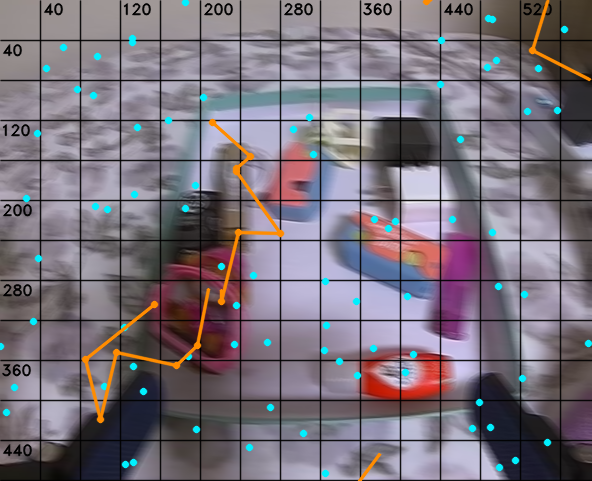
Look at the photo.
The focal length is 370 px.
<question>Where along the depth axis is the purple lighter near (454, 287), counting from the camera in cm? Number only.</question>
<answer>23.1</answer>
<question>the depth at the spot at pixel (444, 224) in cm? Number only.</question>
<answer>27.3</answer>
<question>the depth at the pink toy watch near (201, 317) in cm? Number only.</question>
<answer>22.3</answer>
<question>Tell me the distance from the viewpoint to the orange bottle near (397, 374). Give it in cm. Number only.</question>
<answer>19.4</answer>
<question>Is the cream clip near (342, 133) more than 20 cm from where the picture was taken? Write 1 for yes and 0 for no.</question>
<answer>1</answer>
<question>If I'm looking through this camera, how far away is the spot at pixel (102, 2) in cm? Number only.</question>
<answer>48.8</answer>
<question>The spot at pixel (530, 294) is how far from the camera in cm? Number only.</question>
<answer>23.3</answer>
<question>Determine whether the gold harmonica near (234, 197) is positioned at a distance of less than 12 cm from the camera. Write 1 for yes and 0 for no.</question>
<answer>0</answer>
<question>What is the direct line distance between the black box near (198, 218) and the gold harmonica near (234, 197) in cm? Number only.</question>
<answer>3.1</answer>
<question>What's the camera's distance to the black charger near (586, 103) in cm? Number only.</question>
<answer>24.2</answer>
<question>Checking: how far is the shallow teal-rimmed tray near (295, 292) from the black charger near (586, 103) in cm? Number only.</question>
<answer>30.8</answer>
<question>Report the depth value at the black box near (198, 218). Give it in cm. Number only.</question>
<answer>26.4</answer>
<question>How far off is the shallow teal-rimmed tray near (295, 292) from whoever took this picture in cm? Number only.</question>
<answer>25.4</answer>
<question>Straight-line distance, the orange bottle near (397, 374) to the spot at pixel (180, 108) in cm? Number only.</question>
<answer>37.3</answer>
